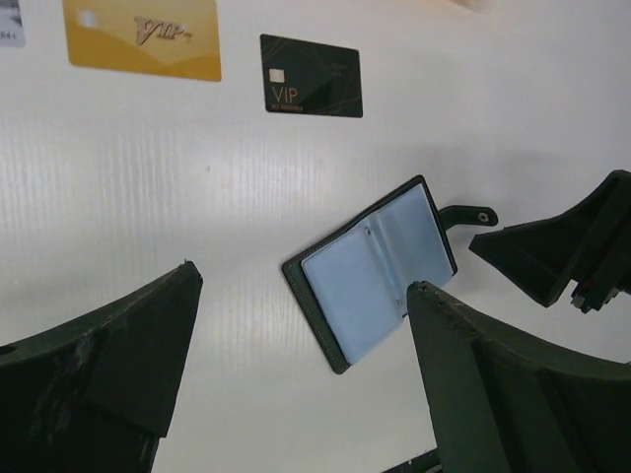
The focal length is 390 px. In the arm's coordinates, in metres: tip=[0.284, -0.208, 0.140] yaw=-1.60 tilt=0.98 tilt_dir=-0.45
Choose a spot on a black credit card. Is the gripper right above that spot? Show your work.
Black credit card: pixel (310, 78)
Going straight down, the gripper lands at: (210, 267)
Offset right in the image: about 0.074 m
Offset up in the image: about 0.137 m
Image right, in the arm's axes = (cos(yaw), sin(yaw)) = (cos(-1.60), sin(-1.60)) = (-0.029, -1.000)
Image up, in the arm's axes = (-sin(yaw), cos(yaw)) = (1.000, -0.029)
Move = offset right * image right + offset up * image up = 0.074 * (-0.029, -1.000) + 0.137 * (1.000, -0.029) = (0.135, -0.078) m
New position = tip + move = (0.284, -0.208) + (0.135, -0.078) = (0.419, -0.286) m
Length of the move = sqrt(0.135^2 + (-0.078)^2) = 0.156 m
Lined up (within 0.02 m)? 0.156 >= 0.02, so no
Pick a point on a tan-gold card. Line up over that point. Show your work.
Tan-gold card: pixel (148, 36)
Going straight down, the gripper lands at: (210, 267)
Offset right in the image: about -0.037 m
Offset up in the image: about 0.140 m
Image right, in the arm's axes = (cos(yaw), sin(yaw)) = (cos(-1.60), sin(-1.60)) = (-0.029, -1.000)
Image up, in the arm's axes = (-sin(yaw), cos(yaw)) = (1.000, -0.029)
Move = offset right * image right + offset up * image up = -0.037 * (-0.029, -1.000) + 0.140 * (1.000, -0.029) = (0.141, 0.033) m
New position = tip + move = (0.284, -0.208) + (0.141, 0.033) = (0.425, -0.175) m
Length of the move = sqrt(0.141^2 + 0.033^2) = 0.145 m
Lined up already (within 0.02 m)? 0.145 >= 0.02, so no
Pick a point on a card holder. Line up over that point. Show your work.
Card holder: pixel (349, 281)
Going straight down, the gripper lands at: (210, 267)
Offset right in the image: about 0.109 m
Offset up in the image: about -0.016 m
Image right, in the arm's axes = (cos(yaw), sin(yaw)) = (cos(-1.60), sin(-1.60)) = (-0.029, -1.000)
Image up, in the arm's axes = (-sin(yaw), cos(yaw)) = (1.000, -0.029)
Move = offset right * image right + offset up * image up = 0.109 * (-0.029, -1.000) + (-0.016) * (1.000, -0.029) = (-0.019, -0.109) m
New position = tip + move = (0.284, -0.208) + (-0.019, -0.109) = (0.265, -0.317) m
Length of the move = sqrt((-0.019)^2 + (-0.109)^2) = 0.111 m
Lined up already (within 0.02 m)? 0.111 >= 0.02, so no
